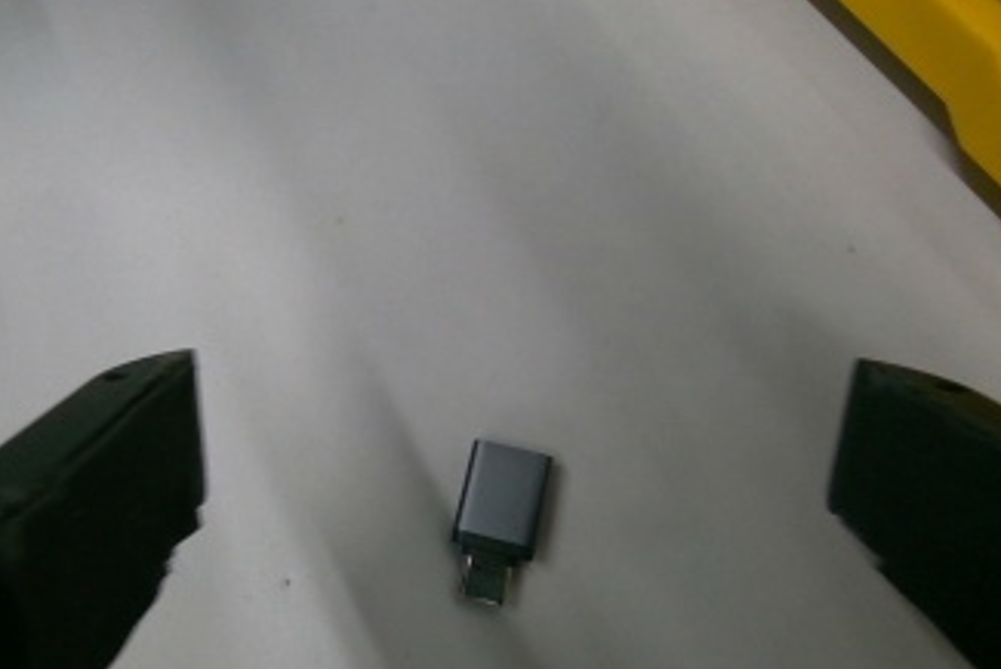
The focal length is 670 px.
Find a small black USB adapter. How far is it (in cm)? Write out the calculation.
Location: (500, 504)
Opposite edges: (482, 599), (512, 448)
Size in pixels = √((512 - 482)² + (599 - 448)²) = 154 px
Actual size ≈ 2.6 cm
Distance = focal length × actual size / size in pixels = 670 × 2.6 / 154 = 11.3 cm
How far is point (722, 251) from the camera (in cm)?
13.7
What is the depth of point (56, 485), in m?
0.06
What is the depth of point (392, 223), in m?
0.14
